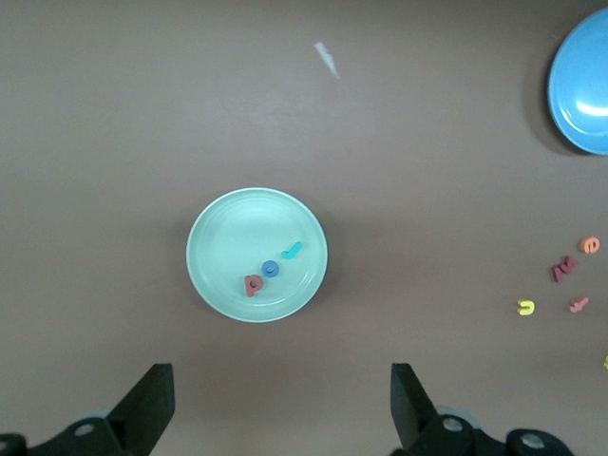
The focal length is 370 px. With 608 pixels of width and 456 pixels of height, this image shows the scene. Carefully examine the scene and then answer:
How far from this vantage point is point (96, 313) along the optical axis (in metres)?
0.55

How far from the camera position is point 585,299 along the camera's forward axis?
0.60 metres

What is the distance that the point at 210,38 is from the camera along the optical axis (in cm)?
48.8

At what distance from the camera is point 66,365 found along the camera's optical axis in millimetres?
556

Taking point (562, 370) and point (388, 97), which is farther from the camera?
point (562, 370)

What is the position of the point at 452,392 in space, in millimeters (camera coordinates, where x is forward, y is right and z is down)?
(616, 245, 271)

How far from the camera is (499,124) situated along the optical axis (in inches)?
21.21

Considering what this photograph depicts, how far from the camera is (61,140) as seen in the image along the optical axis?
0.50 m

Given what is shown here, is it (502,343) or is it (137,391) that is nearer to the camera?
(137,391)

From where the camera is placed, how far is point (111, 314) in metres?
0.55

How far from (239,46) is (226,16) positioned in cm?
4.0

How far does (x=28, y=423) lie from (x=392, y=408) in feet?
2.20

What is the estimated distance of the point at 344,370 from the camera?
59.3cm

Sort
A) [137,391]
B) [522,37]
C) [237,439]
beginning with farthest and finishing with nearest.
[237,439] > [522,37] > [137,391]

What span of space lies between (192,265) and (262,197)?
138 millimetres

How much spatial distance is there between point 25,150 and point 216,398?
455 millimetres

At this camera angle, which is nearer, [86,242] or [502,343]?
[86,242]

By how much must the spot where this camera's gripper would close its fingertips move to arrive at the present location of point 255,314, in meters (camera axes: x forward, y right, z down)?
(0.377, -0.066, 0.059)

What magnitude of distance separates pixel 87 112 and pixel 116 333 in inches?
12.65

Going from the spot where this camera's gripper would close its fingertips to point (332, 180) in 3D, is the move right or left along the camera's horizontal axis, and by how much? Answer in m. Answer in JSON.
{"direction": "right", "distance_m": 0.048}

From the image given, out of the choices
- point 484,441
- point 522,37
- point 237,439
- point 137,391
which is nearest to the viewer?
point 484,441

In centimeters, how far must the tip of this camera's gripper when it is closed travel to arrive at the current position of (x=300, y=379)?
46.0

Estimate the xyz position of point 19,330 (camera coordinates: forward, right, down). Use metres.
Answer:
(0.541, -0.426, 0.145)

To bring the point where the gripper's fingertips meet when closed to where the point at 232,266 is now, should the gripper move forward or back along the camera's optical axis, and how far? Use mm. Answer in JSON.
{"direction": "forward", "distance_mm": 376}

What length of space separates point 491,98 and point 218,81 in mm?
389

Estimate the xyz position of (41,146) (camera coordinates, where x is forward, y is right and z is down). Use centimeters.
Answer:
(49.7, -36.2, -11.6)

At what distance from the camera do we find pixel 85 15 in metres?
0.47
